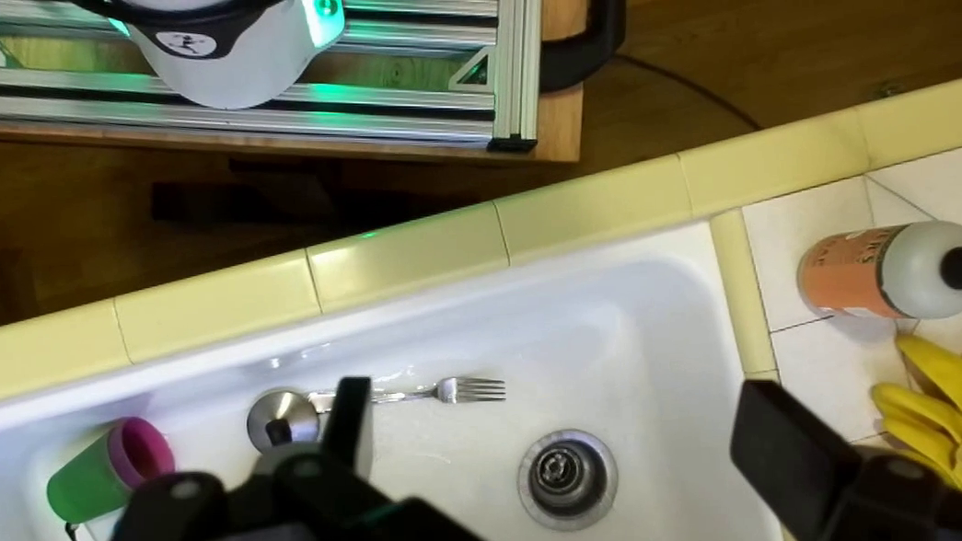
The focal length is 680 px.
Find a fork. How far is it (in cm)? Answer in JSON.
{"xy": [457, 388], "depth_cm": 70.7}
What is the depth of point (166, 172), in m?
1.357
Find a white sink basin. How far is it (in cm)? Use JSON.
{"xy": [596, 327], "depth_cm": 72.5}
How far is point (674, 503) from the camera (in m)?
0.735
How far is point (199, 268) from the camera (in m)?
1.362
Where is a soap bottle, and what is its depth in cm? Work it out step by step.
Pixel: (911, 271)
Edges: (903, 225), (903, 317)
Size in pixels = 317 - 225 = 92 px
Physical size ≈ 6.8 cm
Distance from the camera = focal length * physical size / size in pixels = 680 * 6.8 / 92 = 50.3 cm
